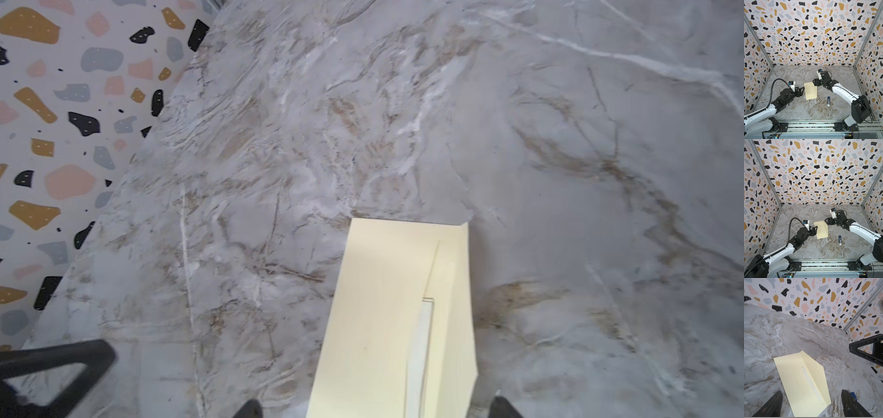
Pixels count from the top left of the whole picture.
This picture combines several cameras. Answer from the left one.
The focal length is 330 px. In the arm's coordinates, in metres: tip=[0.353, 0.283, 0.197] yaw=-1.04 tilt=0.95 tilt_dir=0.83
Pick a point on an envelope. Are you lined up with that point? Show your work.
Envelope: at (371, 344)
Where the gripper would land if lowered straight down: (462, 397)
Gap right in the image ≈ -0.075 m
Gap up in the image ≈ 0.040 m
Image right, in the arm's axes = (cos(yaw), sin(yaw)) = (cos(-1.04), sin(-1.04)) = (0.506, -0.862)
Image up, in the arm's axes = (-sin(yaw), cos(yaw)) = (0.862, 0.506)
Move = gap right * image right + gap up * image up = -0.075 * (0.506, -0.862) + 0.040 * (0.862, 0.506) = (-0.003, 0.085) m
Target = tip + move = (0.353, 0.283) + (-0.003, 0.085) = (0.350, 0.368) m
Length of the move = sqrt((-0.003)^2 + 0.085^2) = 0.085 m
Lined up (within 0.02 m)? 0.085 >= 0.02, so no
